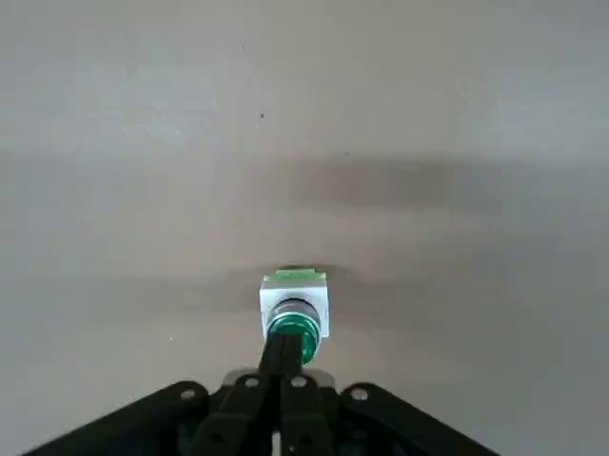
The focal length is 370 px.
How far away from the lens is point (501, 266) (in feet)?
0.806

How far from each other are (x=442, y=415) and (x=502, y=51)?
0.250 meters

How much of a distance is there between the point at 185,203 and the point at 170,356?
11.1 cm

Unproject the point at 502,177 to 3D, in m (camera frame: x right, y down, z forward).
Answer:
(0.125, -0.036, 0.232)

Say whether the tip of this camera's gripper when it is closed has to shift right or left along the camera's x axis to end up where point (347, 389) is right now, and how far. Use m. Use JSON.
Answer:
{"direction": "right", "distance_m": 0.020}

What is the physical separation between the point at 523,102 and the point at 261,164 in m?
0.165

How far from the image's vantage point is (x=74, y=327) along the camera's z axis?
25.5 cm

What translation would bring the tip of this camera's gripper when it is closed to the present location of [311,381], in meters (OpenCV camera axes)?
(0.010, -0.007, -0.049)

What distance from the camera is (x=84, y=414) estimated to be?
0.271 m

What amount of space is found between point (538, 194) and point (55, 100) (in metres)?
0.306

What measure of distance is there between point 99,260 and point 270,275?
11.4 centimetres

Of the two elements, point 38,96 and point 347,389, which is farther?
point 38,96

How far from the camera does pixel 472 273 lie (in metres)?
0.247

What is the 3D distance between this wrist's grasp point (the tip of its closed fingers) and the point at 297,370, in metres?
0.038

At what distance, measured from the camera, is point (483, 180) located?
0.764 feet

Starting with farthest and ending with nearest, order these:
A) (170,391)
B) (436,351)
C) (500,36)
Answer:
(436,351) → (500,36) → (170,391)

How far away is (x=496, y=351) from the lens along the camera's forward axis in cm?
26.0

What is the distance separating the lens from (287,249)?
0.243 meters

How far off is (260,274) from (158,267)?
0.068 meters

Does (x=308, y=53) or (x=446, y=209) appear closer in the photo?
(x=308, y=53)

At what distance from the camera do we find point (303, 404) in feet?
0.315

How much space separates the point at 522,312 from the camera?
0.831ft

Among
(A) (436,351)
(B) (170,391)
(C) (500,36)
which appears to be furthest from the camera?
(A) (436,351)

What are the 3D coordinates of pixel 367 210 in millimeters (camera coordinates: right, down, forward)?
(39, -15, 237)

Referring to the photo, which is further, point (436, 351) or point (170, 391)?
point (436, 351)

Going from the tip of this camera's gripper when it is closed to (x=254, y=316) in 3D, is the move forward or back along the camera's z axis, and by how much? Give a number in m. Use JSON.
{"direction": "forward", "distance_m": 0.097}

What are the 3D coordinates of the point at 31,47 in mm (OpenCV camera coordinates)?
(-161, -109, 215)
